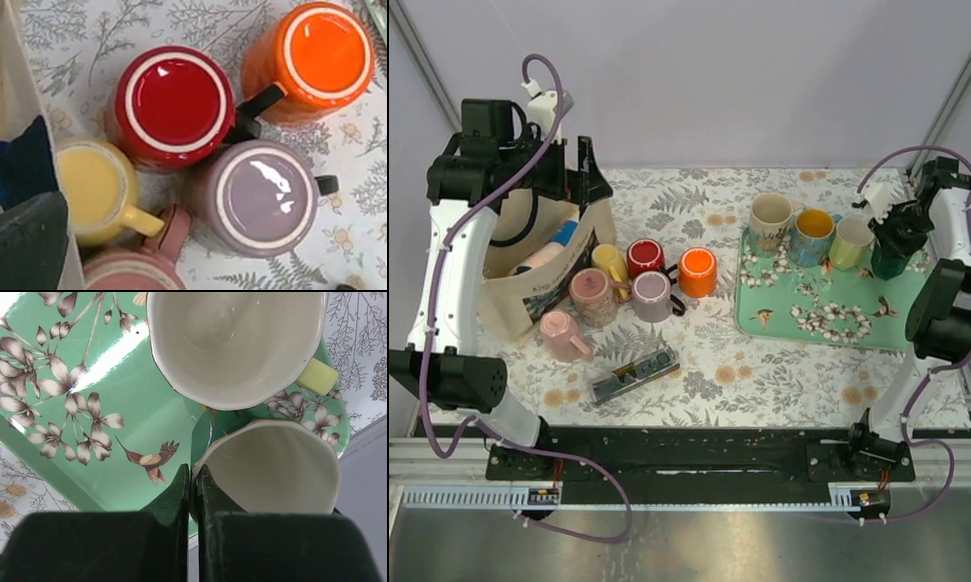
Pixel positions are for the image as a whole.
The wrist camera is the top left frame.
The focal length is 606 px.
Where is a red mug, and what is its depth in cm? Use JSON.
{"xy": [172, 103], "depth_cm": 41.4}
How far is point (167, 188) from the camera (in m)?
0.490
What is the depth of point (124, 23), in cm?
49.9
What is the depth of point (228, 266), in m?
0.495
